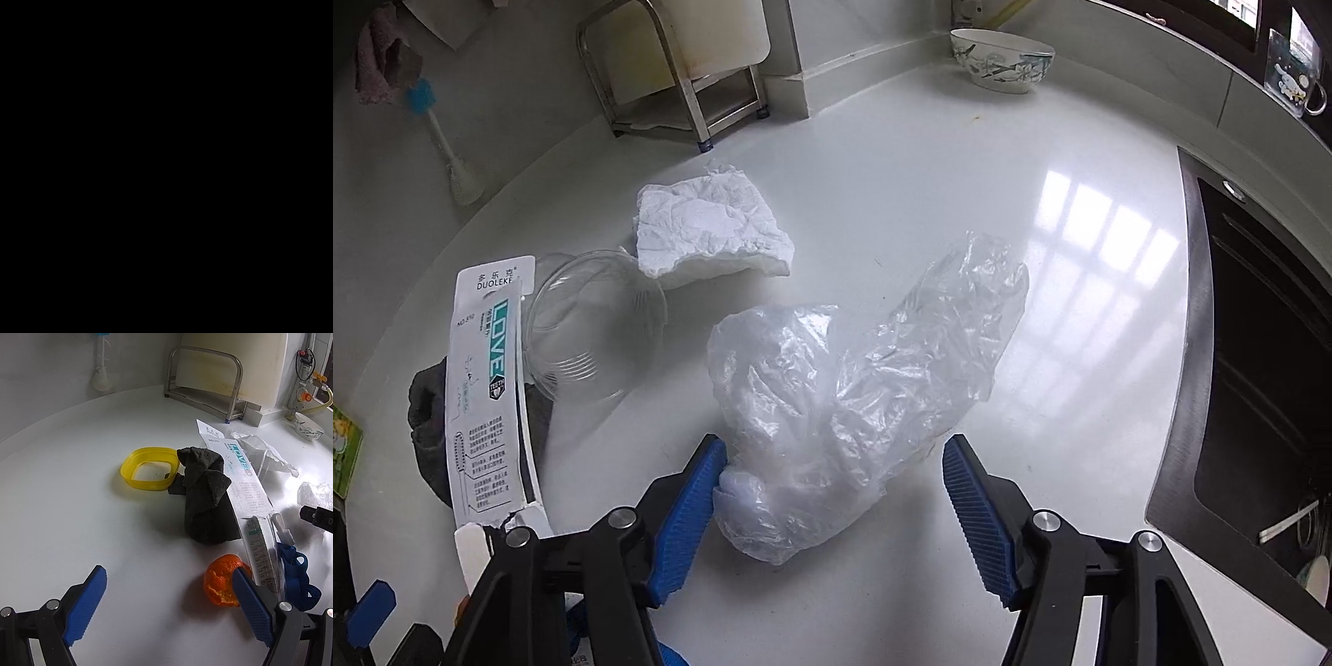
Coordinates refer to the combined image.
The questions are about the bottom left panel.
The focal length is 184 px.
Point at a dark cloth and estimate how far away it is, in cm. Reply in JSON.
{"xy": [207, 498], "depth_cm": 16.3}
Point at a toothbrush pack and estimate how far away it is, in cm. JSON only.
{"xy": [250, 504], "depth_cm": 16.5}
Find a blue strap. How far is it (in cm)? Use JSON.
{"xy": [296, 572], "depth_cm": 13.4}
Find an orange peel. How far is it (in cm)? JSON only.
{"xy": [218, 583], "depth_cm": 13.3}
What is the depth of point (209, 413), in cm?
39.8
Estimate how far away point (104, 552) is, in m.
0.170
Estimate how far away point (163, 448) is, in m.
0.242
